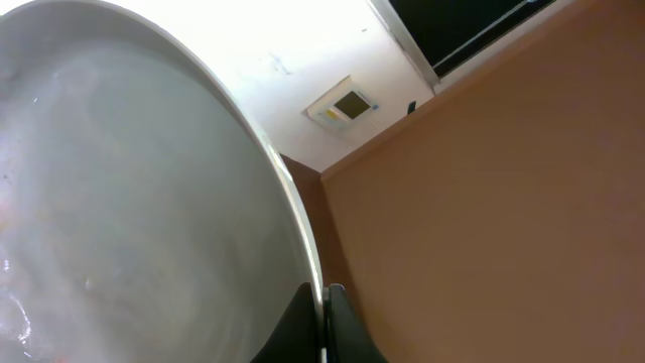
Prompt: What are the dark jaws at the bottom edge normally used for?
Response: gripping and holding objects

Prompt: Okay, point (x=155, y=266) versus the tan wall at (x=504, y=202): which one's closer to the camera?
Response: Point (x=155, y=266)

Prompt: Need the closer of point (x=464, y=76) and point (x=485, y=246) to the camera.
Response: Point (x=485, y=246)

Prompt: The square fitting at (x=346, y=104) is how far from the camera?
Response: 72.6 centimetres

Prompt: For this photo, is point (x=424, y=153) or the white ceiling at (x=301, y=61) closer to the camera?
Response: The white ceiling at (x=301, y=61)

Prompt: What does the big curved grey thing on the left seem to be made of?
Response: It looks like smooth, slightly shiny plastic or a similar glossy material.

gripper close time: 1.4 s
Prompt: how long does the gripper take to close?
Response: 1.4 s

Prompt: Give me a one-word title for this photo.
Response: Indoors

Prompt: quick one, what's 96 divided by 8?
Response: 12

